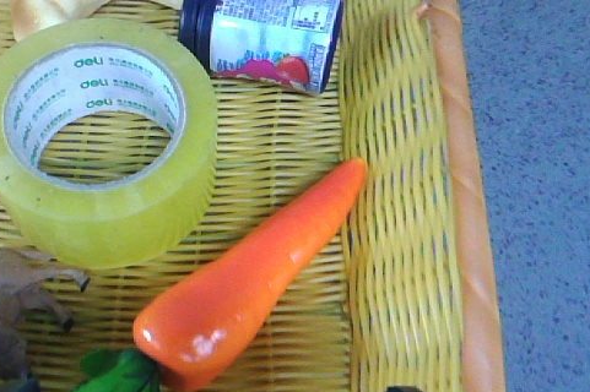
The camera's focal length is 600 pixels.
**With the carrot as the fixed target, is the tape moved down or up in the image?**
down

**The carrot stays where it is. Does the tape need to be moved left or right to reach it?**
right

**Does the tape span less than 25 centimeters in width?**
Yes.

